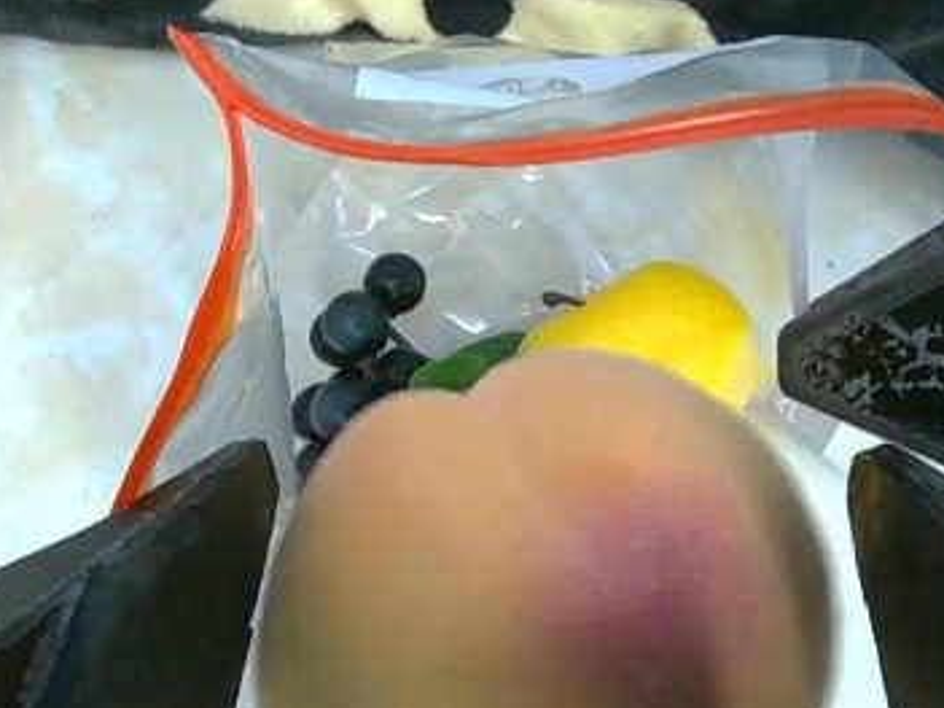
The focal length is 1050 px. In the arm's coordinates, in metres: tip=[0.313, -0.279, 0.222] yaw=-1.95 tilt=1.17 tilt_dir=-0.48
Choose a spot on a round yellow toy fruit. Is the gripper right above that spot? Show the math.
Round yellow toy fruit: at (547, 620)
Spot straight below the gripper: (428, 570)
Gap right in the image ≈ -0.008 m (measured parallel to the ground, though from here the point appears right of the landing spot)
Gap up in the image ≈ -0.021 m
Image right, in the arm's axes = (cos(yaw), sin(yaw)) = (cos(-1.95), sin(-1.95)) = (-0.370, -0.929)
Image up, in the arm's axes = (-sin(yaw), cos(yaw)) = (0.929, -0.370)
Move = gap right * image right + gap up * image up = -0.008 * (-0.370, -0.929) + (-0.021) * (0.929, -0.370) = (-0.017, 0.015) m
Target = tip + move = (0.313, -0.279) + (-0.017, 0.015) = (0.296, -0.264) m
Length of the move = sqrt((-0.017)^2 + 0.015^2) = 0.023 m
Lined up (within 0.02 m)? 0.023 >= 0.02, so no
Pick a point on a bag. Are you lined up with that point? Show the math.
Bag: at (517, 222)
Spot straight below the gripper: (428, 570)
Gap right in the image ≈ 0.024 m
Gap up in the image ≈ 0.113 m
Image right, in the arm's axes = (cos(yaw), sin(yaw)) = (cos(-1.95), sin(-1.95)) = (-0.370, -0.929)
Image up, in the arm's axes = (-sin(yaw), cos(yaw)) = (0.929, -0.370)
Move = gap right * image right + gap up * image up = 0.024 * (-0.370, -0.929) + 0.113 * (0.929, -0.370) = (0.096, -0.064) m
Target = tip + move = (0.313, -0.279) + (0.096, -0.064) = (0.409, -0.343) m
Length of the move = sqrt(0.096^2 + (-0.064)^2) = 0.115 m
Lined up (within 0.02 m)? 0.115 >= 0.02, so no
